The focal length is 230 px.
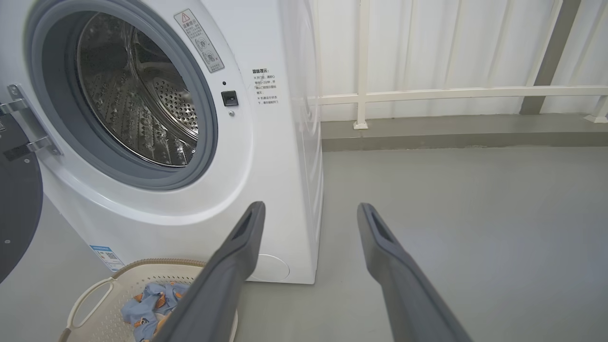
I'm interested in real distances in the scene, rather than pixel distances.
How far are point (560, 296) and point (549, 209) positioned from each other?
0.328m

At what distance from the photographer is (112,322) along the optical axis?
1.493ft

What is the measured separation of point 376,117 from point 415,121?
0.193 metres

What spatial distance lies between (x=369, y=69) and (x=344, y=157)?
41.7 cm

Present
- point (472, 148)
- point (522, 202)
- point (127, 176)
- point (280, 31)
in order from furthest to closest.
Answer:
point (472, 148)
point (522, 202)
point (127, 176)
point (280, 31)

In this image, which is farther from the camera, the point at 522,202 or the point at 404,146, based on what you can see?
the point at 404,146

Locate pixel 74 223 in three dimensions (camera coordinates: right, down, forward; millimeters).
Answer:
(-536, 123, 530)

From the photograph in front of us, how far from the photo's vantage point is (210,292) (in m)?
0.060

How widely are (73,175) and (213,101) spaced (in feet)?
1.193

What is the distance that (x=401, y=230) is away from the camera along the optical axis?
26.78 inches

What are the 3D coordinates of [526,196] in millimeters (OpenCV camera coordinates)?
(733, 83, 743)

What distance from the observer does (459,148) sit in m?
1.056

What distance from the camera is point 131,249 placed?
1.796 feet

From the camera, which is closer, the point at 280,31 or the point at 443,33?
the point at 280,31

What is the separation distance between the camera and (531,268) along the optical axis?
0.534m

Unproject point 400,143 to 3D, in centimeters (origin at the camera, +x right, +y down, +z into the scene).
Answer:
(45.2, -12.9, 108.7)

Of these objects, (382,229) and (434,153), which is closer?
(382,229)

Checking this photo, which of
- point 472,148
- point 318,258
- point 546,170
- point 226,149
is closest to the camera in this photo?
point 226,149

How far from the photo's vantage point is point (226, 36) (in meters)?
0.279

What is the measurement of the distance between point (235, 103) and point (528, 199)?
0.933 meters

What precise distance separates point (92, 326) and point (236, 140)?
451 mm

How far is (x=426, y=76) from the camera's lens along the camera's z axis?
1.040m

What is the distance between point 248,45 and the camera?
28.1 cm
